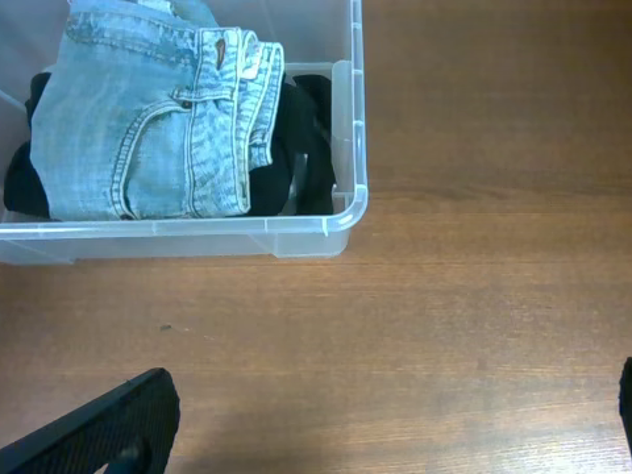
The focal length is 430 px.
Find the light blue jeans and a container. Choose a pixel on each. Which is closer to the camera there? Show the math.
Light blue jeans: pixel (153, 120), depth ≈ 35.8 cm
Container: pixel (12, 28), depth ≈ 44.0 cm
Depths: 35.8 < 44.0
Closer: light blue jeans
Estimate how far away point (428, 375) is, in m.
0.408
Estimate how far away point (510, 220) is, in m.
0.466
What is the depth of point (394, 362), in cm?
41.1
